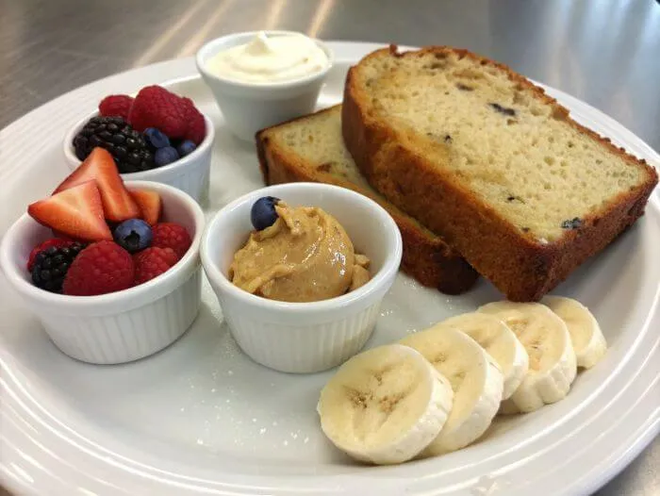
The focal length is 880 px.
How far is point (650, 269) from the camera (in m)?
0.30
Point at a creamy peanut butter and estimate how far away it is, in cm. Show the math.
Position in the image: (299, 257)
Edges: (233, 261), (367, 257)
Apparent span = √((367 - 233)² + (261 - 257)²) = 134 px
Physical span ≈ 4.2 cm
Distance from the camera = focal length · physical span / apparent span = 880 · 4.2 / 134 = 27.6 cm
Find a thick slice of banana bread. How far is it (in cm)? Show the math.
Position in the image: (489, 165)
Edges: (348, 80), (614, 236)
Apparent span = √((614 - 348)² + (236 - 80)²) = 308 px
Physical span ≈ 11.3 cm
Distance from the camera = focal length · physical span / apparent span = 880 · 11.3 / 308 = 32.3 cm
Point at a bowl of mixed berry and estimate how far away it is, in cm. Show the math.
Position in the image: (149, 140)
Edges: (77, 123), (209, 153)
Apparent span = √((209 - 77)² + (153 - 123)²) = 135 px
Physical span ≈ 5.1 cm
Distance from the camera = focal length · physical span / apparent span = 880 · 5.1 / 135 = 33.2 cm
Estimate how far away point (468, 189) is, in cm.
30.6
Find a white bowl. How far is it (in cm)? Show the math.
Position in the image: (304, 321)
Edges: (236, 339), (387, 213)
Apparent span = √((387 - 236)² + (339 - 213)²) = 197 px
Physical span ≈ 6.3 cm
Distance from the camera = focal length · physical span / apparent span = 880 · 6.3 / 197 = 28.1 cm
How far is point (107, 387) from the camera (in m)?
0.28
